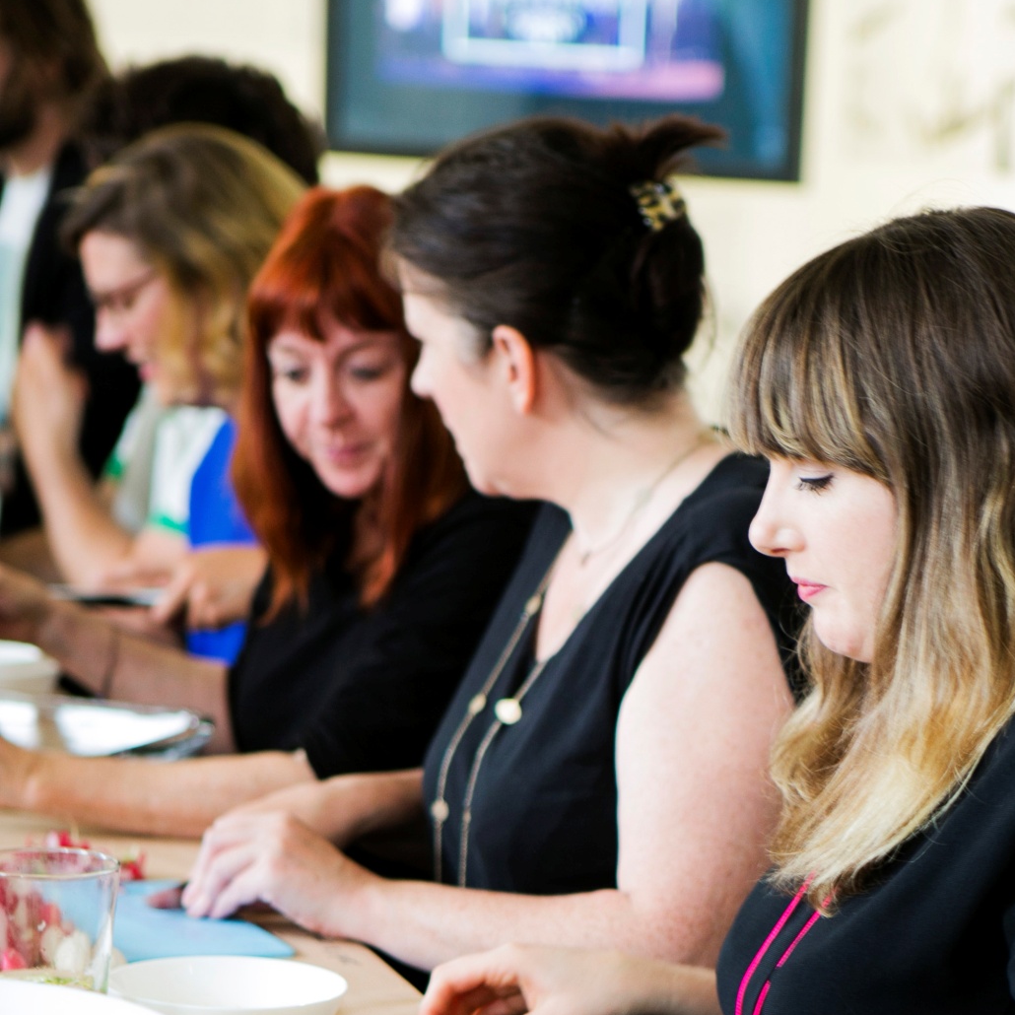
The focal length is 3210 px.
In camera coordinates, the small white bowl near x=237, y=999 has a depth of 74.4in.
